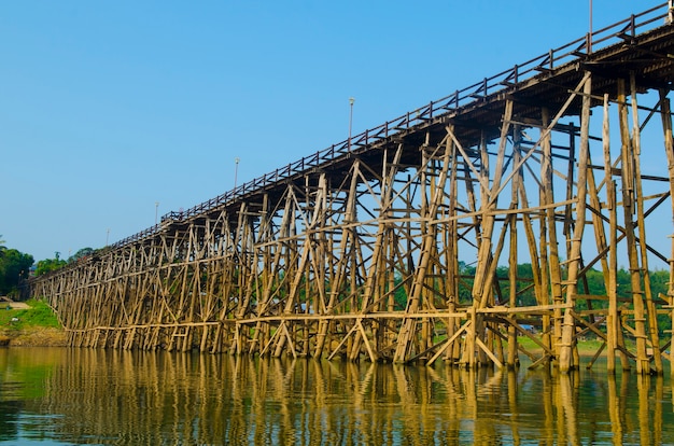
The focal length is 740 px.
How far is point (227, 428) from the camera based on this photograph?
1041 cm

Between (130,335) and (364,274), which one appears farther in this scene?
(130,335)

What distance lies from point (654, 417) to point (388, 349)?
599 inches

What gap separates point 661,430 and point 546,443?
2179 millimetres

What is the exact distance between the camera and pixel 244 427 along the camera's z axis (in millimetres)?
10492

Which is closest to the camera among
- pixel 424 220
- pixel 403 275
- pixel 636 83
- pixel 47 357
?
pixel 636 83

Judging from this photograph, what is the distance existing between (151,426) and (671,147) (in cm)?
1447

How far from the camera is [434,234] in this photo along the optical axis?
2422 cm

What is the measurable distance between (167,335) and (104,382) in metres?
27.1

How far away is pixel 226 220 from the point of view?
4038 centimetres

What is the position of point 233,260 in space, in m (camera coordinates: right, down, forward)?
(-5.53, 1.98, 39.19)

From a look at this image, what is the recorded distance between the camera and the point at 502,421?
1083 cm

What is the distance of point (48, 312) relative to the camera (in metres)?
79.7

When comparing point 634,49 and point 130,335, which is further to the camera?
point 130,335

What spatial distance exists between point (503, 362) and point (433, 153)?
738cm

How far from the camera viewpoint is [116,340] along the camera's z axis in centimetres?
5166

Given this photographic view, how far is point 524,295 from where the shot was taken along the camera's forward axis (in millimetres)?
71625

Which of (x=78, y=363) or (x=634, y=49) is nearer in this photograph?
(x=634, y=49)

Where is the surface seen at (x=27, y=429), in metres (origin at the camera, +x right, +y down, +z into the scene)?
(-4.46, 2.97, 10.61)

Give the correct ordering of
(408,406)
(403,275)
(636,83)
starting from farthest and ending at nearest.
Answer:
1. (403,275)
2. (636,83)
3. (408,406)

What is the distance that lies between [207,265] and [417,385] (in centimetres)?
2875

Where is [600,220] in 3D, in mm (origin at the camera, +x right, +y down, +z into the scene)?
(7668, -78, 21453)

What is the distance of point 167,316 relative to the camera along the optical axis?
49750mm
